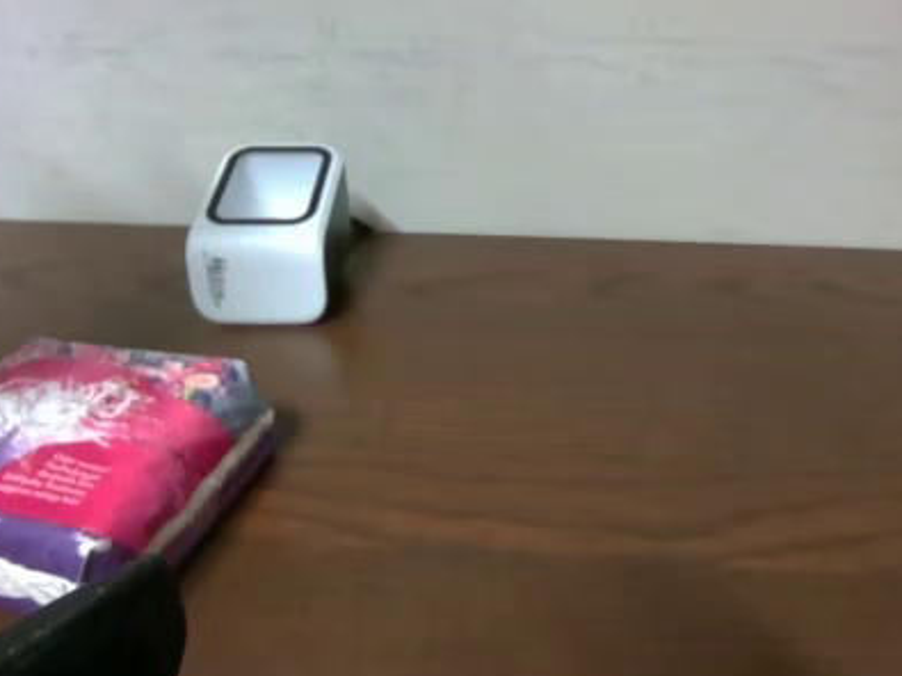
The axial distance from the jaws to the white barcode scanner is 377 millimetres.
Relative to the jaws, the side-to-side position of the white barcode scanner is 171 millimetres to the left.
